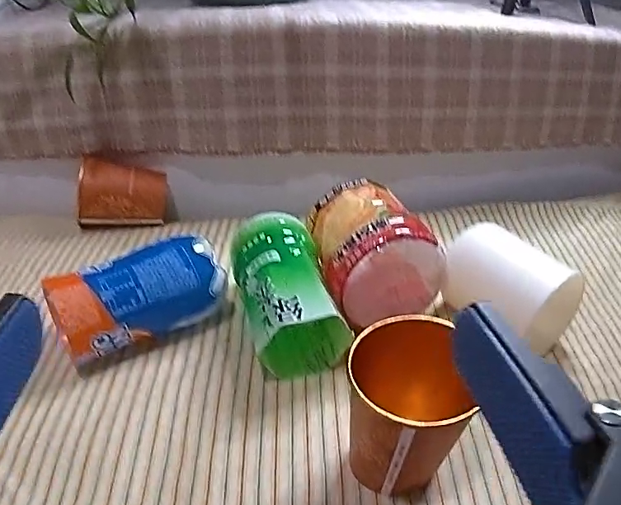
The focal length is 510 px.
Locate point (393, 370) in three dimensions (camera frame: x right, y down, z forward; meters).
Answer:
(0.047, 0.066, 0.274)

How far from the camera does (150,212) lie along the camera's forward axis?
1.522 ft

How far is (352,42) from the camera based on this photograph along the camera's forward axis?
432 millimetres

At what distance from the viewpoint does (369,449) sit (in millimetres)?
239

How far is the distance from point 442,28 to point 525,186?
209mm

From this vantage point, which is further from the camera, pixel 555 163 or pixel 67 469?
pixel 555 163

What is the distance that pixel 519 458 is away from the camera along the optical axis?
82 mm

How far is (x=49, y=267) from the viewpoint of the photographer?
0.41m

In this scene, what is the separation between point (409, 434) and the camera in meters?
0.21

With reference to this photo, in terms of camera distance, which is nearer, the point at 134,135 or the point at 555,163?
the point at 134,135

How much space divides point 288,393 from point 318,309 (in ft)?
0.20

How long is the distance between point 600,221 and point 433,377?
0.34 meters

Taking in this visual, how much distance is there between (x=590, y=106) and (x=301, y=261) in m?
0.39

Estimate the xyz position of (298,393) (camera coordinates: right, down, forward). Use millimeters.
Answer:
(-6, 92, 324)

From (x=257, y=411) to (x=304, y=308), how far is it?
0.07m

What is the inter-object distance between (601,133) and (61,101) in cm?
58.8

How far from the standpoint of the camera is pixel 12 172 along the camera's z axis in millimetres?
465

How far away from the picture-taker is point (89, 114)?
17.34 inches

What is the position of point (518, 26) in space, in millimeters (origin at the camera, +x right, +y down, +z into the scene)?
(217, -215, 446)

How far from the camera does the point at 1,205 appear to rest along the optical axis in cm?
48.4

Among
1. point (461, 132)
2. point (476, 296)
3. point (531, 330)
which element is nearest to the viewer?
point (531, 330)

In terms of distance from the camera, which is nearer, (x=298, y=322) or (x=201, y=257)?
(x=298, y=322)

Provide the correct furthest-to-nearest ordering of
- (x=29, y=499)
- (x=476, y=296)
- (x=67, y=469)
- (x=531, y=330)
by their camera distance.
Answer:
(x=476, y=296) > (x=531, y=330) > (x=67, y=469) > (x=29, y=499)
